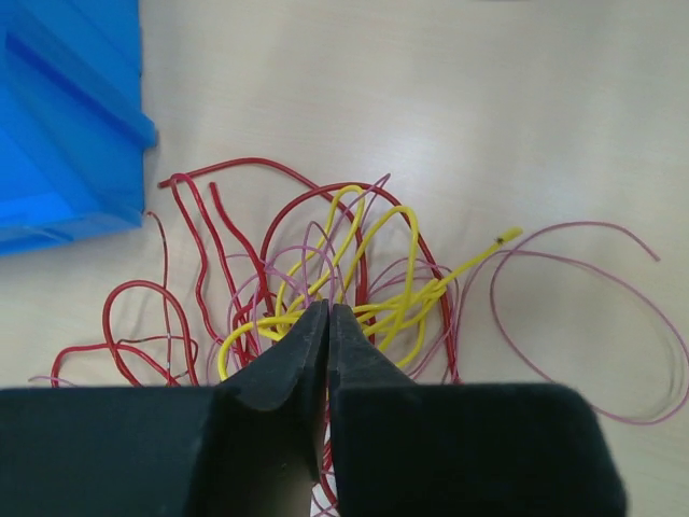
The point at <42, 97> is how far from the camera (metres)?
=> From where the picture was taken, the point at <42, 97> is about 0.174 metres away.
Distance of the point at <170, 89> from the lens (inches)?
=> From the lens, the point at <170, 89> is about 10.4 inches away.
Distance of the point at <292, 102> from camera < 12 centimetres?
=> No
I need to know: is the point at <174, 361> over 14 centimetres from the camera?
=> Yes
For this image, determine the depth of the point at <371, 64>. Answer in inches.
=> The point at <371, 64> lies at roughly 9.9 inches from the camera.
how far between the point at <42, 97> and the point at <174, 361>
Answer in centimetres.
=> From the point at <42, 97> to the point at <174, 361> it is 13.9 centimetres.
